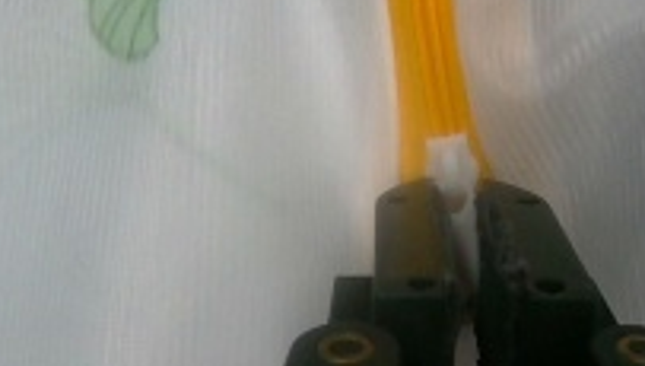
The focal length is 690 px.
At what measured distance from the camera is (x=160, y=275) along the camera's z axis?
0.127m

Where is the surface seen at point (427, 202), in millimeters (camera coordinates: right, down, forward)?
(14, 3, 91)

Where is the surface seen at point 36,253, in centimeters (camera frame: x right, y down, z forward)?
(-5.1, 1.3, 13.0)

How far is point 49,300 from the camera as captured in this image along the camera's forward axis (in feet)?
0.424

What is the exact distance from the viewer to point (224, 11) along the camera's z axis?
128 mm

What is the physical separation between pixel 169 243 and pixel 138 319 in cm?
1.7

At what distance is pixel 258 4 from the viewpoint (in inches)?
4.63

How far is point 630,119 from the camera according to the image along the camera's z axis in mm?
101

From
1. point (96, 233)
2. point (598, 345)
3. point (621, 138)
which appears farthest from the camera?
point (96, 233)

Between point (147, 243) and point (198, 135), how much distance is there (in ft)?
0.083

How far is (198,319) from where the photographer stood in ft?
0.363

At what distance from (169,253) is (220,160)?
2.0cm

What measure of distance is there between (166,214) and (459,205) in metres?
0.051

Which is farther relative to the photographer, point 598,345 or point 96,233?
point 96,233

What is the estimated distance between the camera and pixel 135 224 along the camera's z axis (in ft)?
0.424

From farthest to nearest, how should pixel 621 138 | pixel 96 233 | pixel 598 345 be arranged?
1. pixel 96 233
2. pixel 621 138
3. pixel 598 345

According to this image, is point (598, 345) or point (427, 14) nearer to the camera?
point (598, 345)

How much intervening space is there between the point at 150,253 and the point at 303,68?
1.75 inches

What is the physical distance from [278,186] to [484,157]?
0.033 metres

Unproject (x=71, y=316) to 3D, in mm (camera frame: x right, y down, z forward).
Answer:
(-45, 24, 128)

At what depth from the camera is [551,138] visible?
10.4 cm

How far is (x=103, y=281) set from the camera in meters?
0.128

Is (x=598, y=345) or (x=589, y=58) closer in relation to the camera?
(x=598, y=345)
